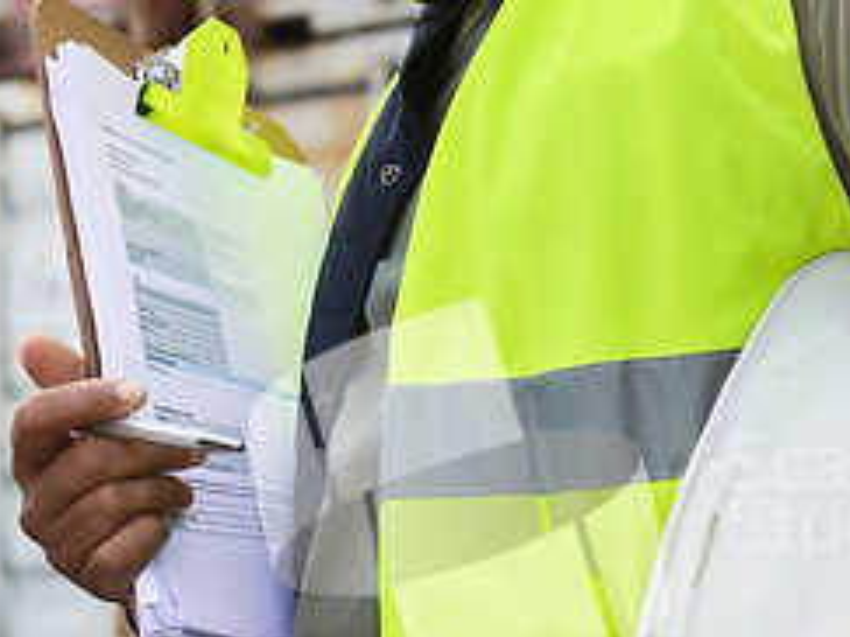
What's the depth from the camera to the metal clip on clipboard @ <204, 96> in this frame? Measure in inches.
Its depth is about 49.8 in.
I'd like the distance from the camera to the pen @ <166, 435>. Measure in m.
Looks like 1.136 m.
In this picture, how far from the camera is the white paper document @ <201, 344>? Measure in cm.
Approximately 121.9 cm.
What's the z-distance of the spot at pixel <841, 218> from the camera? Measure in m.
Around 1.049 m.
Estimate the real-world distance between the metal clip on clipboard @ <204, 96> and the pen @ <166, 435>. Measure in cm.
approx 22.0 cm
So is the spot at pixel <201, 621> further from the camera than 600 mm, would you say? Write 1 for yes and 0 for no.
1
